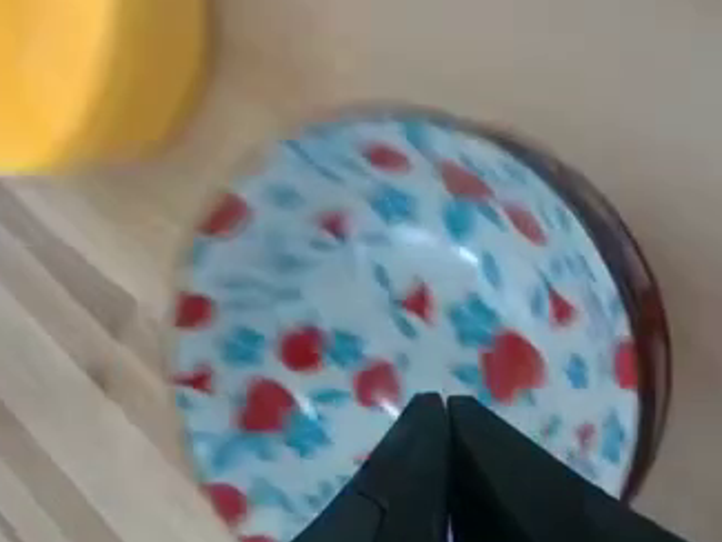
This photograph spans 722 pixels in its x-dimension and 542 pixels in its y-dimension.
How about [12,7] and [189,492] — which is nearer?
[12,7]

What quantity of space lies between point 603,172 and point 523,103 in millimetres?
33

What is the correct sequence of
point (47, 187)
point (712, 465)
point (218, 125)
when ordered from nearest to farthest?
point (712, 465)
point (218, 125)
point (47, 187)

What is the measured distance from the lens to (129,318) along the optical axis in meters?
0.533

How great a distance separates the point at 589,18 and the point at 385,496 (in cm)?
18.5

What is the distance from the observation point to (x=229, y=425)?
205mm

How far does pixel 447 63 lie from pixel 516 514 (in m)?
0.194

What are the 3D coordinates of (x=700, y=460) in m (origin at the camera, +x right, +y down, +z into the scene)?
(0.098, 0.055, 0.204)

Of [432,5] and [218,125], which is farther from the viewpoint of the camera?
[218,125]

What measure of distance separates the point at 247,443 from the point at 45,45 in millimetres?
182

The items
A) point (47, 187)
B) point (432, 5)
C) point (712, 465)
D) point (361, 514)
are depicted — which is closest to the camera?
point (361, 514)

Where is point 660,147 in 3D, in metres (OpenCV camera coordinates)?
(0.086, -0.035, 0.206)

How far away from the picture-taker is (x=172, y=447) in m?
0.516

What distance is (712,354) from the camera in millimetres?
202

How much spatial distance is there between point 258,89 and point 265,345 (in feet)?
0.366

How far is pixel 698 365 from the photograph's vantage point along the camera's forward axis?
0.204 m

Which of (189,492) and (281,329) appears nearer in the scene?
(281,329)

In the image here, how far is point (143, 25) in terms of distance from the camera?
240 millimetres

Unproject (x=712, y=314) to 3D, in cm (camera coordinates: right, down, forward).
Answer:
(9.9, 1.2, 20.1)

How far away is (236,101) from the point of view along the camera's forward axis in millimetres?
282

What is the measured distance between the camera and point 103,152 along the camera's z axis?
0.269m

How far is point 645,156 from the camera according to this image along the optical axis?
20.8 cm

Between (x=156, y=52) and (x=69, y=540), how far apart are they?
1.558 ft
